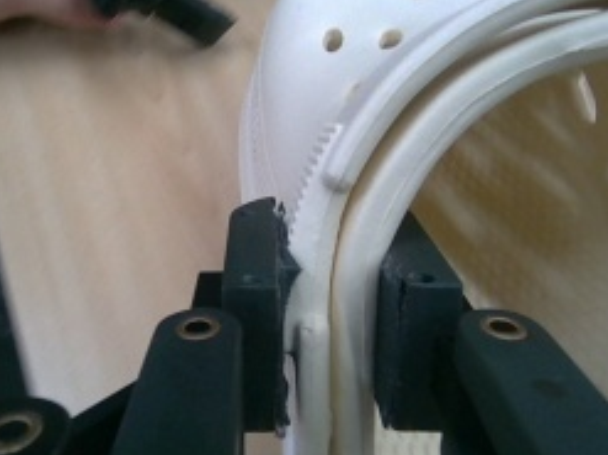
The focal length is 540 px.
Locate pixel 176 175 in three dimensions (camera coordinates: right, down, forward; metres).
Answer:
(-0.064, -0.026, 0.262)

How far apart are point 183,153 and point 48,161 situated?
2.83 inches

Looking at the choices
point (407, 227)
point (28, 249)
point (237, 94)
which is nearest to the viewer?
point (407, 227)

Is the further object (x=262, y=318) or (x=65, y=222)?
(x=65, y=222)

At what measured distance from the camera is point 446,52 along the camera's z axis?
0.08 metres

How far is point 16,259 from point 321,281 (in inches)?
8.33

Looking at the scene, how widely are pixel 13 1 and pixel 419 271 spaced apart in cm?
29.3

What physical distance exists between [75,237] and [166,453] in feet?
0.72

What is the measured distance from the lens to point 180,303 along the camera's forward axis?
0.759ft

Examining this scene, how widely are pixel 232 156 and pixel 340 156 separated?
0.613ft

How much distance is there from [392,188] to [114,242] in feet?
0.63

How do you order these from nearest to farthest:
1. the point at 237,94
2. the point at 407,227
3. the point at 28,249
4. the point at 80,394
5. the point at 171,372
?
1. the point at 171,372
2. the point at 407,227
3. the point at 80,394
4. the point at 28,249
5. the point at 237,94

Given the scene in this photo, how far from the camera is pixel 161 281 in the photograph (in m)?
0.24

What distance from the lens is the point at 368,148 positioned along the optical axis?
84mm

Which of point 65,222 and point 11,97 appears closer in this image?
point 65,222

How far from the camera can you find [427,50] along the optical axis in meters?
0.08

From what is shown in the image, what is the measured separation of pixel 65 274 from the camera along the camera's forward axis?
24.0 centimetres

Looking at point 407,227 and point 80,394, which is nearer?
point 407,227

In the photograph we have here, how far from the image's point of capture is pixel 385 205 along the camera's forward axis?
84 mm

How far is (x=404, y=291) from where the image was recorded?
0.08 metres

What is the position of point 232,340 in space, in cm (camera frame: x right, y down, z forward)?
(-0.9, 1.4, 6.7)

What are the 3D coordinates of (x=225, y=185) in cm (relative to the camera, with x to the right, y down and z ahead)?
(-3.8, -2.0, 25.8)

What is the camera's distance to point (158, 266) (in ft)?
0.79
